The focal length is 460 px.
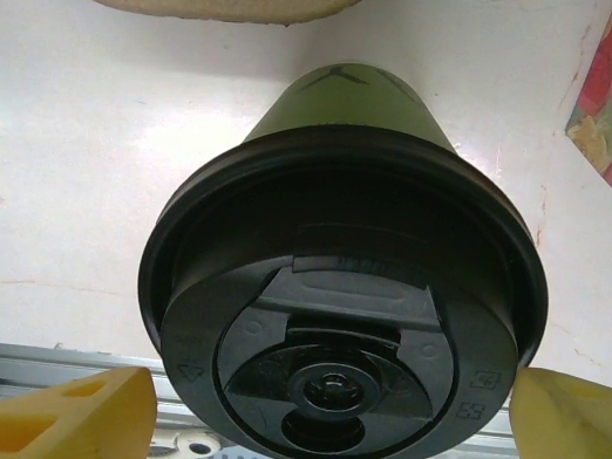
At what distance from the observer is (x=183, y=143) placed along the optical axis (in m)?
0.202

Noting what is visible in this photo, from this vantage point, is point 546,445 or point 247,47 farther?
point 247,47

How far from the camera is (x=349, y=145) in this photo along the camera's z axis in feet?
0.258

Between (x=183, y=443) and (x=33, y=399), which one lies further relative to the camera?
(x=183, y=443)

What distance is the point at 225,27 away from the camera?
0.172 metres

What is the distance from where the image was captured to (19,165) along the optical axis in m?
0.217

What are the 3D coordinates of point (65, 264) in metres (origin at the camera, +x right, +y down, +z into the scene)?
(-0.128, 0.018, 0.251)

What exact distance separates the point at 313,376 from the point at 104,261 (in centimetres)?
19.2

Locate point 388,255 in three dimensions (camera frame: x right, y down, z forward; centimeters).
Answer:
(1.3, 0.4, 7.1)

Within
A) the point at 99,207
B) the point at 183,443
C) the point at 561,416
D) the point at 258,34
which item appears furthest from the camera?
the point at 183,443

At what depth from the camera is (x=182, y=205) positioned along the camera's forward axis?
0.290 ft

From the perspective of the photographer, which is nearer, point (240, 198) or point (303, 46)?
point (240, 198)

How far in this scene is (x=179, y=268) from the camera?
3.62 inches

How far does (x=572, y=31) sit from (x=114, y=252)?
0.227m

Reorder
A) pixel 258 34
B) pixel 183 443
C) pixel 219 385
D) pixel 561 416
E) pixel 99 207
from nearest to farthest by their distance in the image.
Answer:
pixel 561 416 → pixel 219 385 → pixel 258 34 → pixel 99 207 → pixel 183 443

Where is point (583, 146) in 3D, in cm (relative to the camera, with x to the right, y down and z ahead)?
(10.4, -3.1, 16.6)

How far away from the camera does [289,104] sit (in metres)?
0.127

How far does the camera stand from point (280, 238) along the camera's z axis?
0.075 m

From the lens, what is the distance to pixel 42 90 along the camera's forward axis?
194 mm

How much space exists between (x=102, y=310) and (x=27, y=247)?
0.052m

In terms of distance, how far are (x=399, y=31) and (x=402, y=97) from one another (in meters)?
0.040

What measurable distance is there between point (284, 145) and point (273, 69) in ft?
0.358

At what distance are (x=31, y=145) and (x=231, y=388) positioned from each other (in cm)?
17.2
